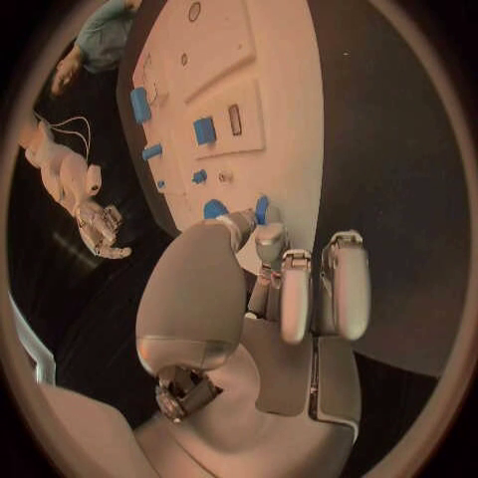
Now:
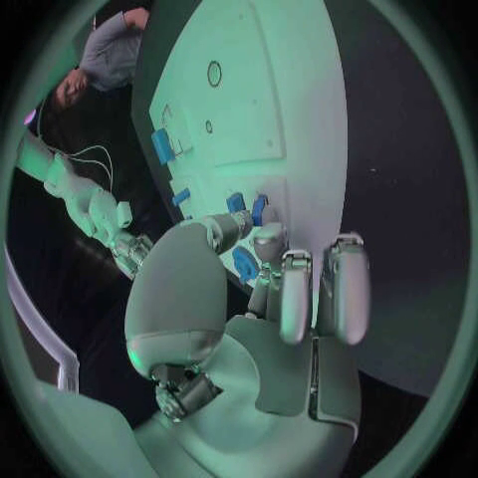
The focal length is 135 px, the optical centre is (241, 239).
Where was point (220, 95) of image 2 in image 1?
[198, 26]
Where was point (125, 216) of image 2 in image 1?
[94, 180]
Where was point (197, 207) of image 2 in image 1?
[169, 166]
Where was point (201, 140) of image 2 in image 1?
[176, 78]
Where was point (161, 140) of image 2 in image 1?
[139, 96]
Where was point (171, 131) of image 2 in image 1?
[149, 81]
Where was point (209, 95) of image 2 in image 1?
[188, 30]
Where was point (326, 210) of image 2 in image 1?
[306, 107]
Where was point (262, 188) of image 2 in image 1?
[233, 101]
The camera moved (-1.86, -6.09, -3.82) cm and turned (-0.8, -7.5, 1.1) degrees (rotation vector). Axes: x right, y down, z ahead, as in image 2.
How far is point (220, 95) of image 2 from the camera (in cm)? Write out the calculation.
In image 1: (198, 26)
Lens distortion: too large to triangulate
Depth by eye ~ 10.6 cm
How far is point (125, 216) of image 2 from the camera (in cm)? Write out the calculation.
In image 1: (94, 180)
Lens distortion: too large to triangulate
Depth by eye ~ 26.1 cm
